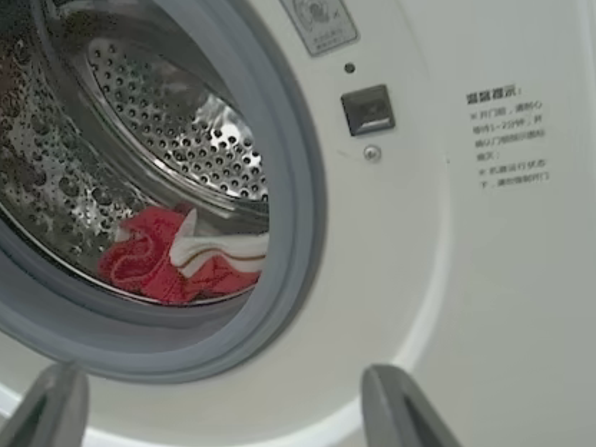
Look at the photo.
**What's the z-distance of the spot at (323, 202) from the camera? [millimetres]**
372

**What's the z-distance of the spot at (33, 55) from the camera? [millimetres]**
744

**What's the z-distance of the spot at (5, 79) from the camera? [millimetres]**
694

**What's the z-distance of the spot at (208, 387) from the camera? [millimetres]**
462

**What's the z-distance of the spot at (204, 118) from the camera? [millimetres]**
733

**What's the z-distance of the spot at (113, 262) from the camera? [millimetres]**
561

